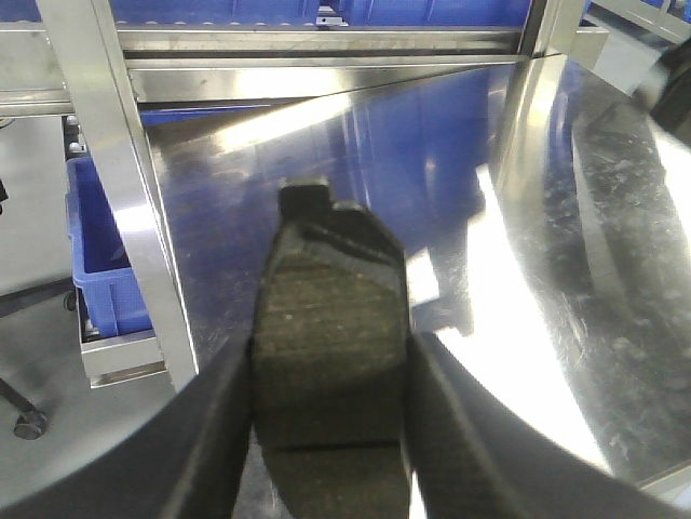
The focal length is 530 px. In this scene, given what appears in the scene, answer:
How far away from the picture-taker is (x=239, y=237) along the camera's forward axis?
49.3 cm

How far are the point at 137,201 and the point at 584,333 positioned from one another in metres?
0.521

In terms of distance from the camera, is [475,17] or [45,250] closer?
[475,17]

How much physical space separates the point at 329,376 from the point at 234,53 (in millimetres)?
619

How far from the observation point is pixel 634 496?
0.060 m

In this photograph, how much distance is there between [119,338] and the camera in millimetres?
1063

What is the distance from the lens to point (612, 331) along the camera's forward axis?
1.371ft

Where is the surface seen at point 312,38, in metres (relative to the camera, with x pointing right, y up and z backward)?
(-0.024, 0.254, -0.685)

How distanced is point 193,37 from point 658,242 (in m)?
0.537

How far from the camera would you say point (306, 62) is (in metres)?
0.682

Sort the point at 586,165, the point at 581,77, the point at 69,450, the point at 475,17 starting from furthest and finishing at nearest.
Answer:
the point at 69,450
the point at 475,17
the point at 581,77
the point at 586,165

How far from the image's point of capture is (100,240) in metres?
1.120

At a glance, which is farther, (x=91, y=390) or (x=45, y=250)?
(x=45, y=250)

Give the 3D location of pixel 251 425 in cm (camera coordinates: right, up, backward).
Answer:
(-1.6, -3.9, -11.0)

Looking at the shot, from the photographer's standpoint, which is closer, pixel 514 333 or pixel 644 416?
pixel 644 416

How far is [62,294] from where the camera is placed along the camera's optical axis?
157.2 centimetres

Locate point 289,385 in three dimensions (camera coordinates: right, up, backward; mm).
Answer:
(-9, -31, -110)

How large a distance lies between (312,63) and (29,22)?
0.315 meters

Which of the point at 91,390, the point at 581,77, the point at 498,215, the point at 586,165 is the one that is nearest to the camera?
the point at 498,215

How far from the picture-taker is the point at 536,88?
718 millimetres

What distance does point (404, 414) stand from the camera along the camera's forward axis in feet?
0.365

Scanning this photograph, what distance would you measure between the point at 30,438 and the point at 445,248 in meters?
1.203

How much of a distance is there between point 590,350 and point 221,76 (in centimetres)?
48.4
